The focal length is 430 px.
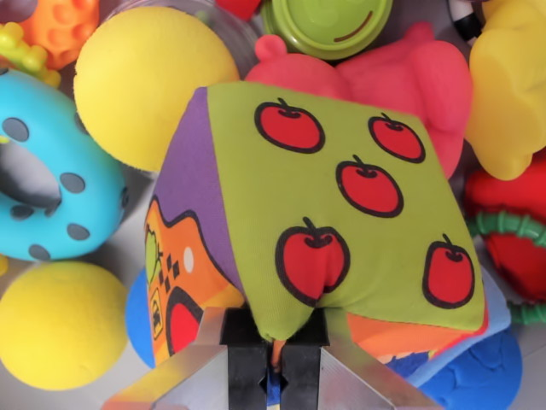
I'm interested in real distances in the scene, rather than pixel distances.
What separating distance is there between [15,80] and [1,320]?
4.11 inches

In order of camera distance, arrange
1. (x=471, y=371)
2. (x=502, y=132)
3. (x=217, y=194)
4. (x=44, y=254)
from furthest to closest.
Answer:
(x=44, y=254)
(x=471, y=371)
(x=502, y=132)
(x=217, y=194)

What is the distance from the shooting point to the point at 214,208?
0.348ft

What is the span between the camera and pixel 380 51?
0.169m

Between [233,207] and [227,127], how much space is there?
2.4cm

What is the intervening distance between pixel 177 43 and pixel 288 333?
10.8 cm

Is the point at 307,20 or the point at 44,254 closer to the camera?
the point at 307,20

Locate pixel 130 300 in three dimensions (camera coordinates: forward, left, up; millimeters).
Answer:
(171, 58, -37)

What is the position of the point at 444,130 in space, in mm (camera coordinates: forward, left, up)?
(163, -62, 29)

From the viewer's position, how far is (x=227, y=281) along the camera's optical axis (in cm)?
9.8

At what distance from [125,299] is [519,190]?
19.0 centimetres

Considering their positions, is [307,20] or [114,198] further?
[114,198]

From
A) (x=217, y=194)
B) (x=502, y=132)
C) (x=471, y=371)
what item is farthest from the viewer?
(x=471, y=371)

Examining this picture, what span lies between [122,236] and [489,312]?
0.173 m

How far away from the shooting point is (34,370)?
19.0 centimetres

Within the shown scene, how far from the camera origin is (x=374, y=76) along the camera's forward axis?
167 mm

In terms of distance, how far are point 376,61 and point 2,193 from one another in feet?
0.608

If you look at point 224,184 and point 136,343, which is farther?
point 136,343

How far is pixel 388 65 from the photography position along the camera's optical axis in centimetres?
16.7

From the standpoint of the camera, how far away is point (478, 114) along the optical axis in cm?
16.2

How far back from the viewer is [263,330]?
9.0 cm

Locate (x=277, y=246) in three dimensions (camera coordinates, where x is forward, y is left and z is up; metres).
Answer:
(0.097, 0.000, -0.009)

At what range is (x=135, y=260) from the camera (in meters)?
0.230
